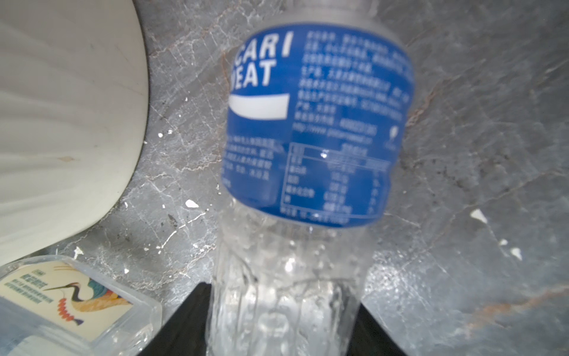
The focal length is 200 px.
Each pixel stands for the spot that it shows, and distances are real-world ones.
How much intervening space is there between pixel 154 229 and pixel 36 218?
57 mm

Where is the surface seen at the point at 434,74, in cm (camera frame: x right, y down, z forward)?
(7.9, -4.7, 9.7)

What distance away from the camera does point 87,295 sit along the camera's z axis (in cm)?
12.8

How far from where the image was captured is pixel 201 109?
12.3cm

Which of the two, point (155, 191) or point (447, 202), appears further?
point (155, 191)

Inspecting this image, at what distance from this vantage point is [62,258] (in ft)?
0.490

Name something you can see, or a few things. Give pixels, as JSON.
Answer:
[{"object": "clear blue-labelled bottle", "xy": [314, 123]}]

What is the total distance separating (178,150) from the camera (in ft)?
0.425

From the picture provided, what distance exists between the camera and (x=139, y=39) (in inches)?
4.72

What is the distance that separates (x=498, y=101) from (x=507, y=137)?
0.016 m

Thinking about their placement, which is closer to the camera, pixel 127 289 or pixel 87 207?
pixel 87 207

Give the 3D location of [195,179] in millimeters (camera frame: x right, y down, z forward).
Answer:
(-50, 1, 130)

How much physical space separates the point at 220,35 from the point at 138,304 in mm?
167

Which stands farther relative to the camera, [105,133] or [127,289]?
[127,289]

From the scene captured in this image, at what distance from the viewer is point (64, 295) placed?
0.123 m

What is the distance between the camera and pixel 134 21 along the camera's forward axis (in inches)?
4.66

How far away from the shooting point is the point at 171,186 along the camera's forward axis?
13.4cm

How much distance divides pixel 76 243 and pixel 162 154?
0.353 feet
